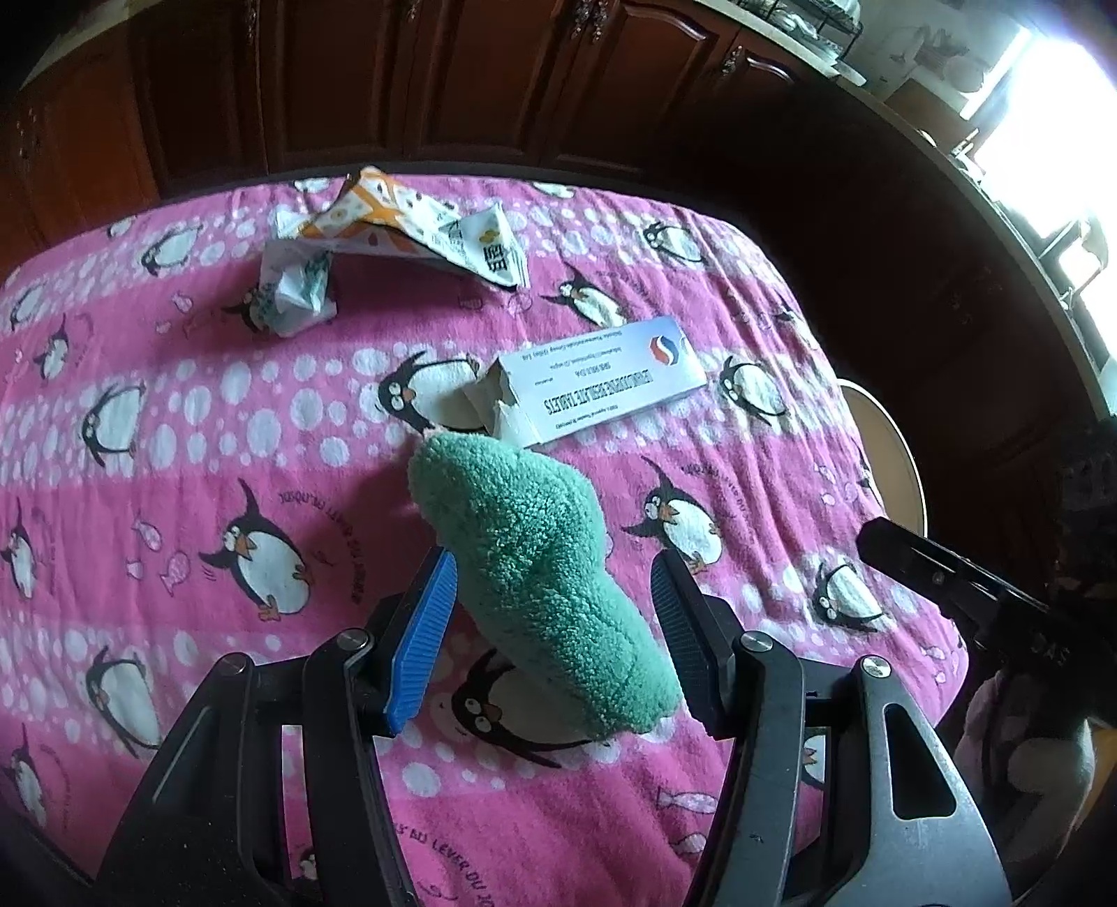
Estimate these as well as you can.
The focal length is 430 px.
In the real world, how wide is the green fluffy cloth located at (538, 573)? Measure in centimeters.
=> I'd say 5.1 cm.
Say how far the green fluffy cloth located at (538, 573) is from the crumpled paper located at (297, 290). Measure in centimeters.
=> I'd say 16.7 cm.
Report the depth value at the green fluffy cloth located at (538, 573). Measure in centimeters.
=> Approximately 13.4 cm.
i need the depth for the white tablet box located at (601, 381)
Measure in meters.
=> The camera is 0.200 m from the white tablet box located at (601, 381).
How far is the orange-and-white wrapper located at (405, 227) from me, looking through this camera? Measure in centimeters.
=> 17.0 cm, roughly.
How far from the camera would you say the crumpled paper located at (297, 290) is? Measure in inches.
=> It's 6.6 in away.
